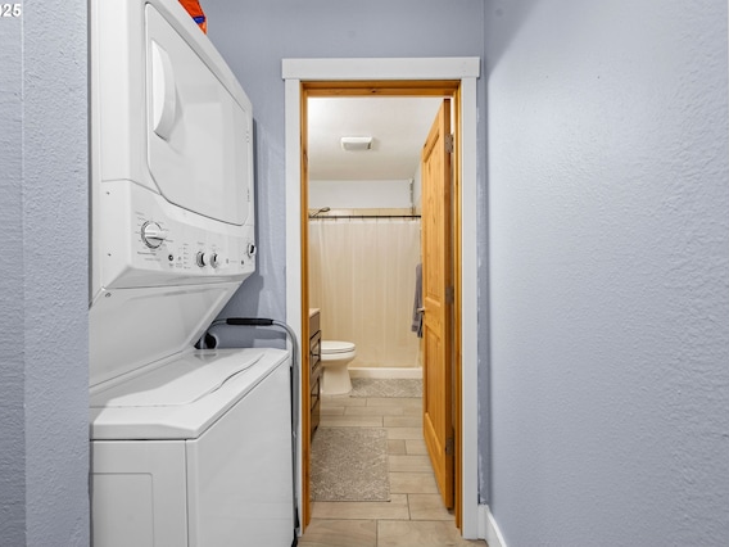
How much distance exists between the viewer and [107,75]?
904 mm

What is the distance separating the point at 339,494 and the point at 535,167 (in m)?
1.86

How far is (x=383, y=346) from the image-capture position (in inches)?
179

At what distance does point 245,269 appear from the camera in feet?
5.30

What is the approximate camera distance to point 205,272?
4.06ft

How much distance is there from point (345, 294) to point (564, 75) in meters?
3.67

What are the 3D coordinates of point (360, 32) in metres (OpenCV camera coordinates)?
(-0.02, -1.07, 1.89)

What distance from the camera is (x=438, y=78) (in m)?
1.87

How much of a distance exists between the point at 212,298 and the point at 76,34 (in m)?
0.89

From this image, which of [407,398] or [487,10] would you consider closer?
[487,10]

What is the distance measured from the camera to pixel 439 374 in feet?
7.34

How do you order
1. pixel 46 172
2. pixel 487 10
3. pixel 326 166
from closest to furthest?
pixel 46 172, pixel 487 10, pixel 326 166

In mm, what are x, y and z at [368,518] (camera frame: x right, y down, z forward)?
(22, 1153, 2012)

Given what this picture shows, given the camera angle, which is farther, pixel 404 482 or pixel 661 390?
pixel 404 482

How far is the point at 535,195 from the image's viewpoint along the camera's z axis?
4.23 feet

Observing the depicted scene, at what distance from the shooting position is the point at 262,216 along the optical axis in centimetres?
190

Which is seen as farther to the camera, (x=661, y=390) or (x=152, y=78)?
(x=152, y=78)

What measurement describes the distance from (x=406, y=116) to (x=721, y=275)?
3.04 m

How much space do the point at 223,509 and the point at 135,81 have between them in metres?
0.96

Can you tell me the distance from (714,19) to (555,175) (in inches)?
22.3

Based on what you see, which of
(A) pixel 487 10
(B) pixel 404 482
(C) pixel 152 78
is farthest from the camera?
(B) pixel 404 482

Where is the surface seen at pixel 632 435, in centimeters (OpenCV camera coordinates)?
(50, 30, 79)

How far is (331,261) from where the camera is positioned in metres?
4.62
